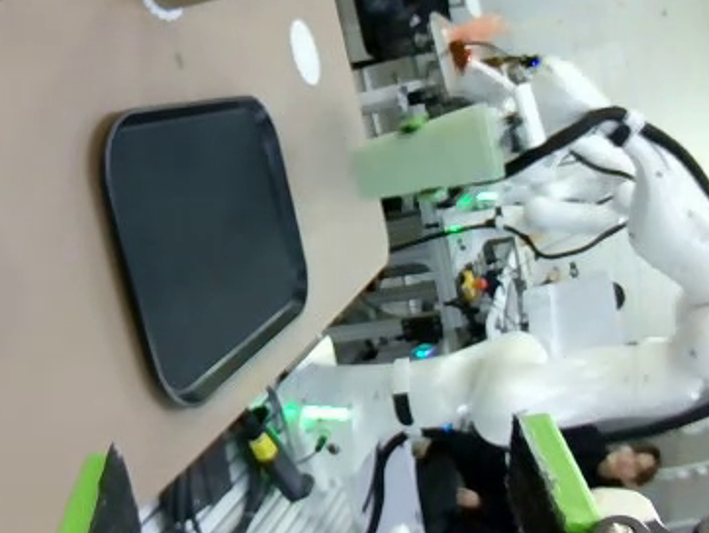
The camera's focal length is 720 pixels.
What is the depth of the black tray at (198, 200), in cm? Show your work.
True size: about 25.9 cm
Opposite edges: (177, 105), (237, 367)
Size in the image = sqrt((237 - 177)^2 + (367 - 105)^2) = 269 px
Distance = focal length * true size / size in the image = 720 * 25.9 / 269 = 69.3 cm
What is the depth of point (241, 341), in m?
0.711
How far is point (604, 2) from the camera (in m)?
4.423
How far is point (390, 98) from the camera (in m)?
2.455
